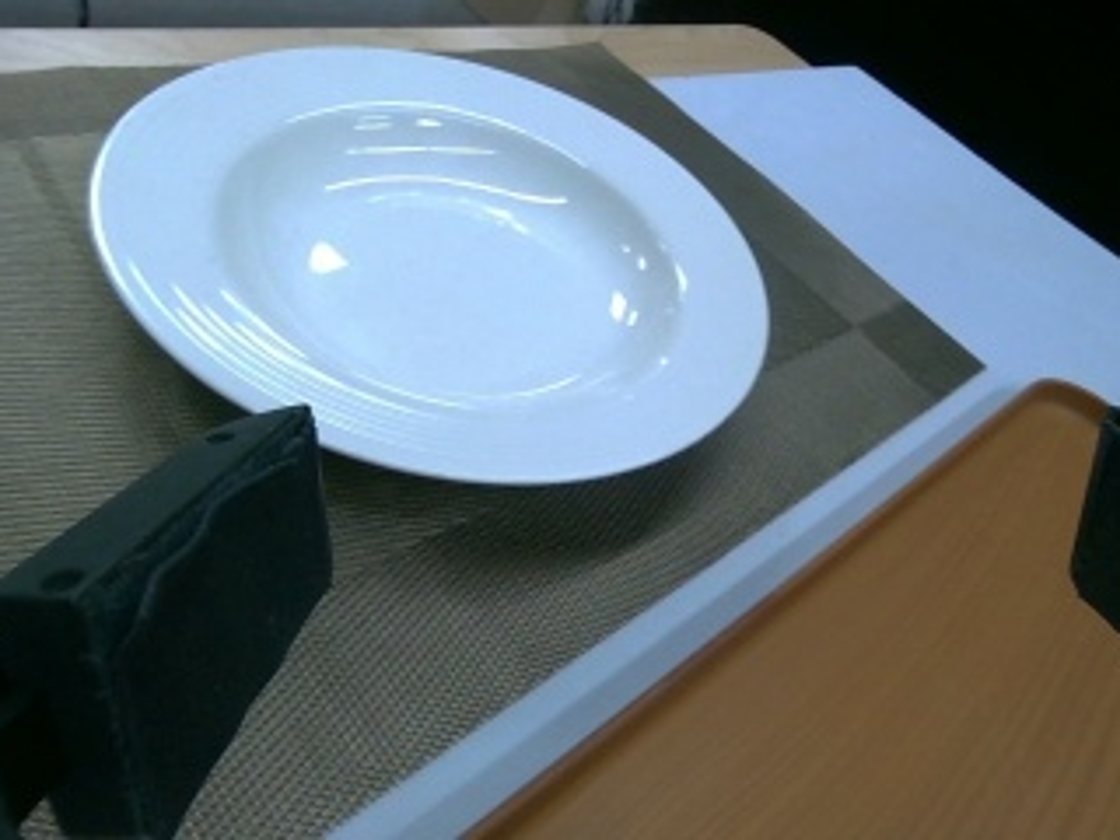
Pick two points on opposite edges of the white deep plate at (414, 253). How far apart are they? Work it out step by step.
Physical size ≈ 20.4 cm
Opposite edges: (91, 180), (764, 348)
Size in the image = √((764 − 91)² + (348 − 180)²) = 694 px
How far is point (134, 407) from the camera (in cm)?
20.7
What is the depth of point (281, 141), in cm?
26.2
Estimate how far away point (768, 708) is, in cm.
20.5
